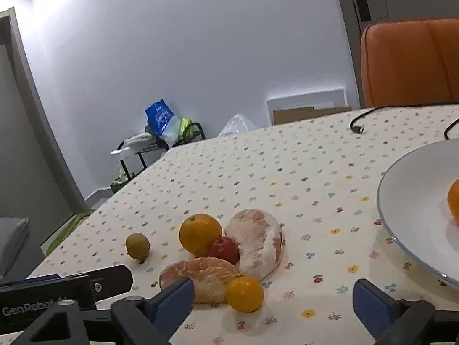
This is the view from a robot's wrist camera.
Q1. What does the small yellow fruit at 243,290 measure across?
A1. 2.5 centimeters

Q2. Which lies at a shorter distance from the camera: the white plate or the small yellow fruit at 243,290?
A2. the small yellow fruit

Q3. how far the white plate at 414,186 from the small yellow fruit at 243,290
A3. 15.9 centimeters

